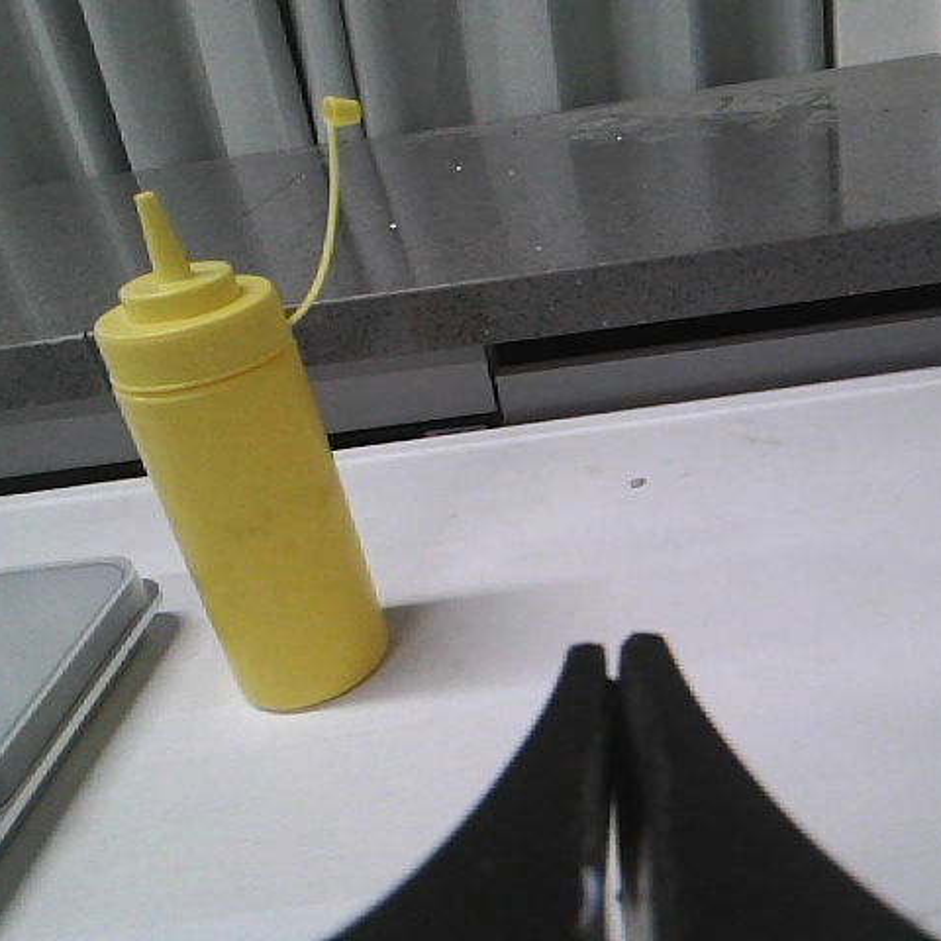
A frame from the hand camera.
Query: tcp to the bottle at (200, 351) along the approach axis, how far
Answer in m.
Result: Looks like 0.201 m.
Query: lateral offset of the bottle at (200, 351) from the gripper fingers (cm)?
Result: Roughly 13.6 cm to the left for the bottle at (200, 351).
